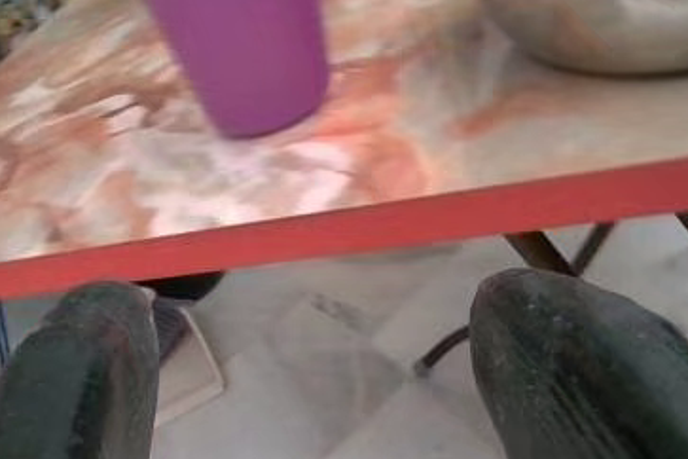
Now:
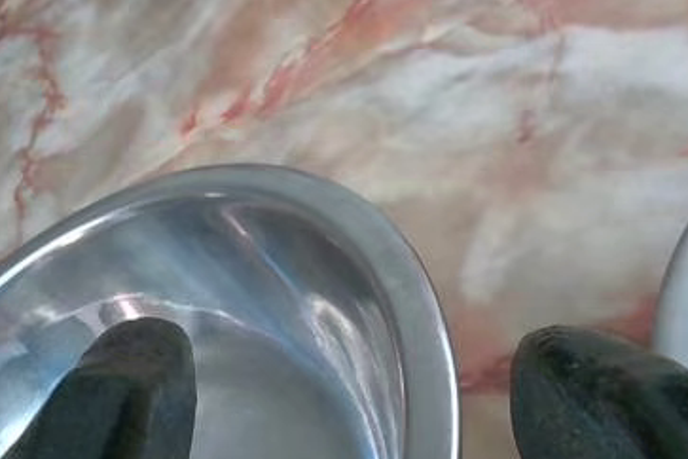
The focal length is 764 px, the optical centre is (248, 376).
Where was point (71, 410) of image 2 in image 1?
on the gripper
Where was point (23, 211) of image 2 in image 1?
hidden
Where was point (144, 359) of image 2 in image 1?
on the gripper
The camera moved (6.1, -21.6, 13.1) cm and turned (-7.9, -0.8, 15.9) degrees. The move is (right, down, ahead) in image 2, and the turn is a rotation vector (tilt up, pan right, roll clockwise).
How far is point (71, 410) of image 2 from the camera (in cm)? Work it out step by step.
In image 1: it moves with the camera, so can't triangulate
Depth ≈ 7.2 cm
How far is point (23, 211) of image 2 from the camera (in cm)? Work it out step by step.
In image 1: hidden, so can't triangulate
Depth ≈ 35.8 cm
